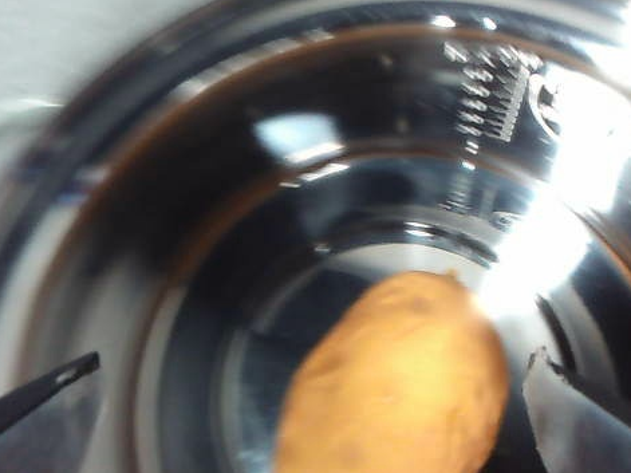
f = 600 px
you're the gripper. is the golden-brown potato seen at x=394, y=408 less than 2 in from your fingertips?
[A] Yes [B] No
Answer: [A]
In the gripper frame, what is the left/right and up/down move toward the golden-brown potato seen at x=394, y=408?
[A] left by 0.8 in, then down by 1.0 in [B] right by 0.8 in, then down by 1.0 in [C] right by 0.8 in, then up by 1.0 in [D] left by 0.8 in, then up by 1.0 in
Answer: [B]
